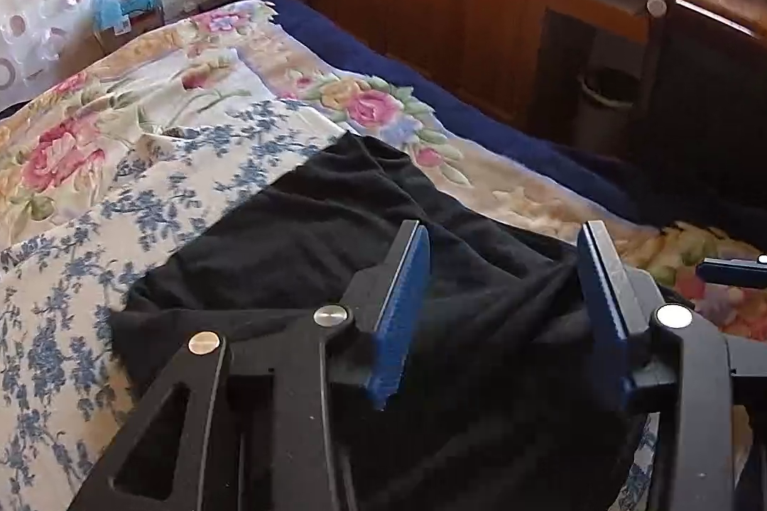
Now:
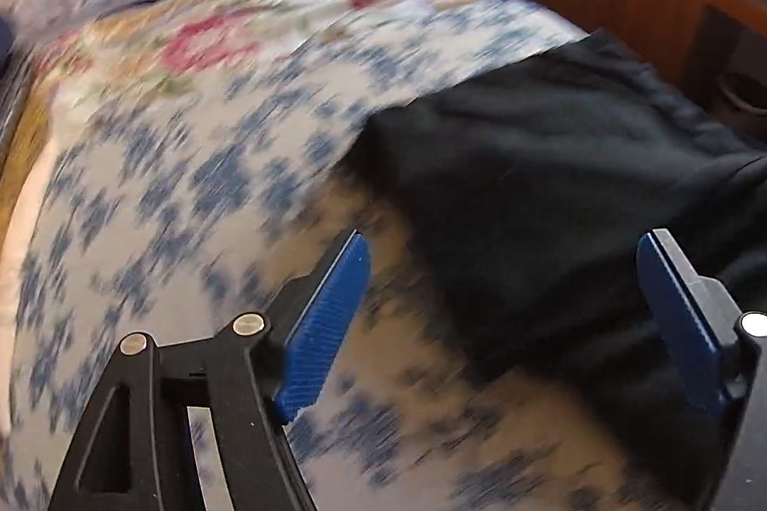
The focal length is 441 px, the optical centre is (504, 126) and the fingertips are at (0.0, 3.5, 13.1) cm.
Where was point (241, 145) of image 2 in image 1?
[52, 325]
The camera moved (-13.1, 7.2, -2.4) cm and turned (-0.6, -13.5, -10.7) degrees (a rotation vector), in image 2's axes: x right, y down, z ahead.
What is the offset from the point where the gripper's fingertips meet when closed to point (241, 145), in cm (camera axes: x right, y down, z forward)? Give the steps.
Same point in image 1: (52, 325)
Lens distortion: too large to triangulate
Estimated depth: about 26.7 cm
Right of the camera: about -18.3 cm
Down from the camera: about 1.3 cm
Offset = (right, down, depth) - fingertips = (-18.3, 1.3, 26.7) - (0.0, 3.5, 13.1) = (-18.3, -2.2, 13.6) cm
Between the fingers? no
